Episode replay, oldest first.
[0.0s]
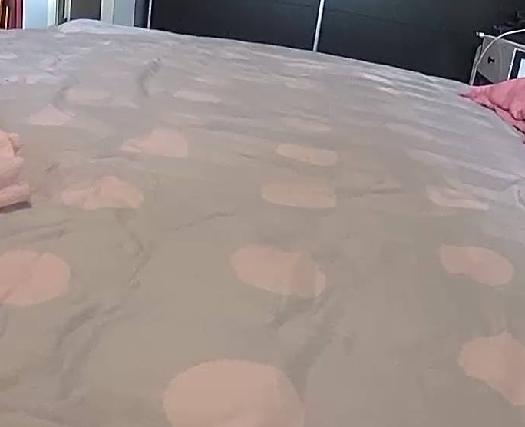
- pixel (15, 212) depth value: 445 mm
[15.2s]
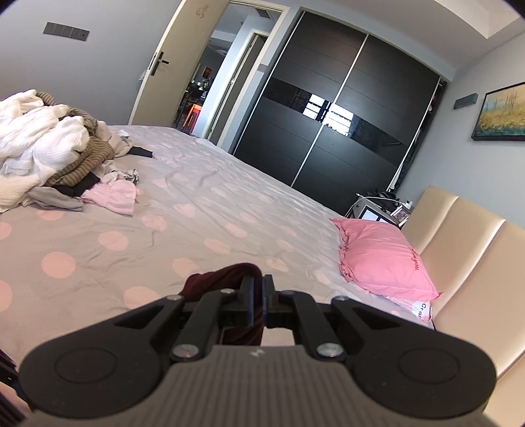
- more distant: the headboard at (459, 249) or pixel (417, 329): the headboard at (459, 249)
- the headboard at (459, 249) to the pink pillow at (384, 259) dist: 412 mm
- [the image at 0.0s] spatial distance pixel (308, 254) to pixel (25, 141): 364 mm
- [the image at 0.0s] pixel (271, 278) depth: 399 mm
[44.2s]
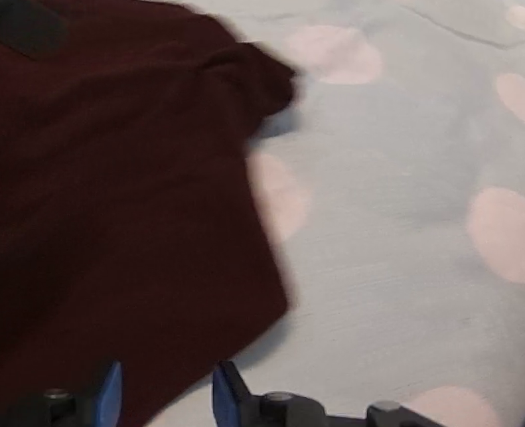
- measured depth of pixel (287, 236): 269 mm
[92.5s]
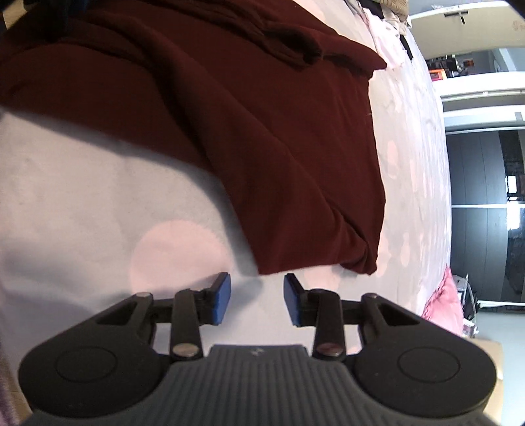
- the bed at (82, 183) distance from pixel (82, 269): 43 mm
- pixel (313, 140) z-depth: 200 mm
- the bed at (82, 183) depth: 99 mm
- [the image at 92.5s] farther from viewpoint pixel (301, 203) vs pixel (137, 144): pixel (301, 203)
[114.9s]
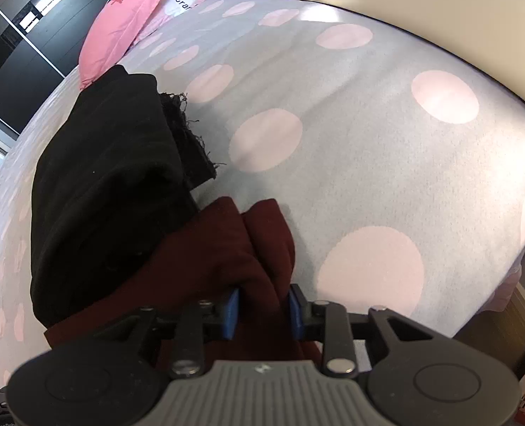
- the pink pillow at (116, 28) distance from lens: 518 mm
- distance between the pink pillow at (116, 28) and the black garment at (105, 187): 715 mm
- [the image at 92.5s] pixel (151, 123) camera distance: 112 mm
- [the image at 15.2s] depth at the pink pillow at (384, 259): 838 mm
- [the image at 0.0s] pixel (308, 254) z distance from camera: 442 mm
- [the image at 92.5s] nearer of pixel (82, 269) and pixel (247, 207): pixel (82, 269)
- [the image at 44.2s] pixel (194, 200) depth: 241 mm
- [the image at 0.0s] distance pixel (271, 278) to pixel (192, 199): 137 mm
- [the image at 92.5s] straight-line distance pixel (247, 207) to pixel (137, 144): 76 mm
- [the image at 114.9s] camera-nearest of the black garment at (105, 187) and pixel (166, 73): the black garment at (105, 187)
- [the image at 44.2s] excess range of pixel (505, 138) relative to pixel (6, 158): 99 mm
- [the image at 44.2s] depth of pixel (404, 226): 288 mm
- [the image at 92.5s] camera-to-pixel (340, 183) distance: 220 mm
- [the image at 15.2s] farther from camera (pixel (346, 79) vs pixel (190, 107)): pixel (190, 107)
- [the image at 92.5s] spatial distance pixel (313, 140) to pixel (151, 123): 137 mm
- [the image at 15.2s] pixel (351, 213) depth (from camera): 2101 mm
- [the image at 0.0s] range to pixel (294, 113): 841 mm
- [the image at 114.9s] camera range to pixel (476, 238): 131 mm
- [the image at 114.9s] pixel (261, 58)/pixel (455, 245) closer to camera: pixel (455, 245)
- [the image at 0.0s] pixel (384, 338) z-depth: 353 mm
